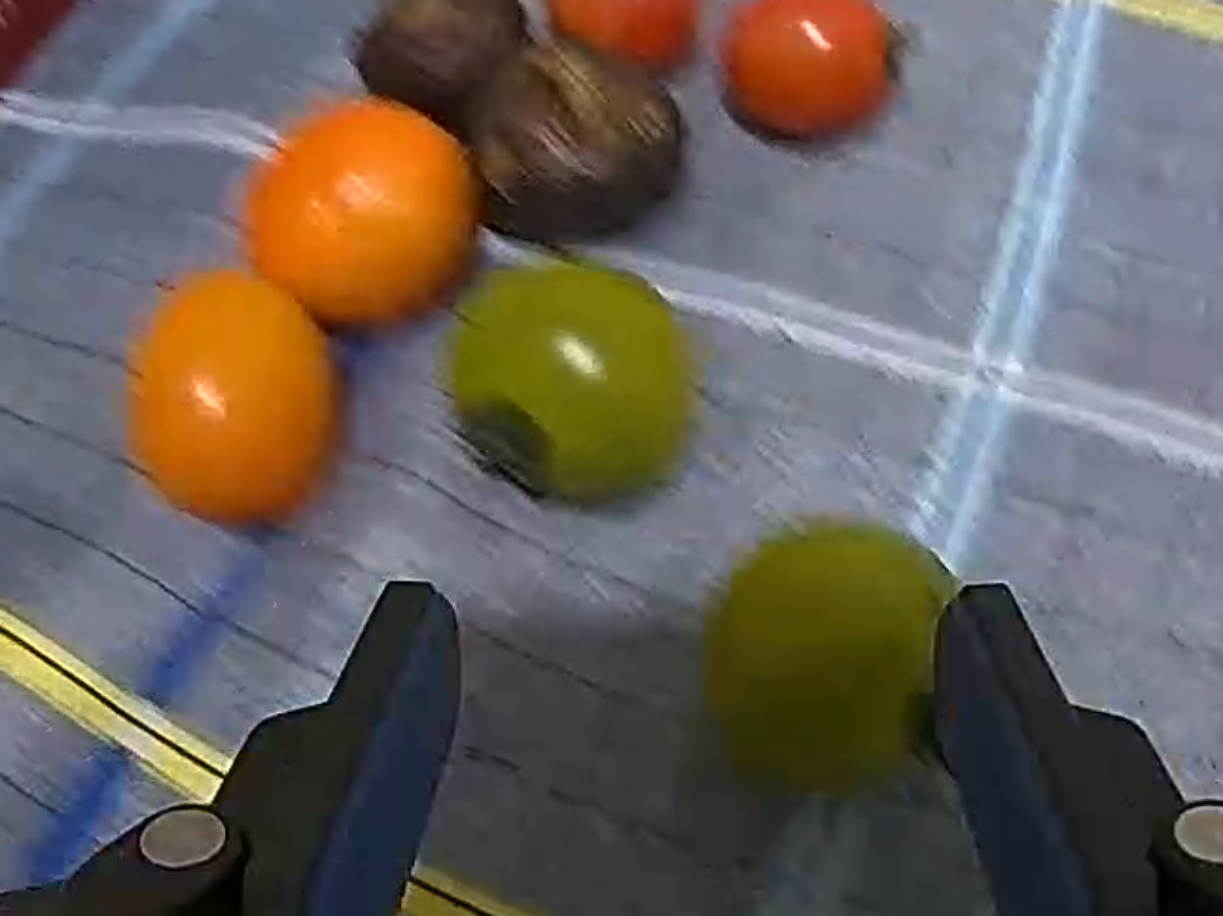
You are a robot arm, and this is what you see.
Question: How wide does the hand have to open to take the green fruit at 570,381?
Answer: 3.8 centimeters

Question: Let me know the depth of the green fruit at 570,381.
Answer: 15.9 centimeters

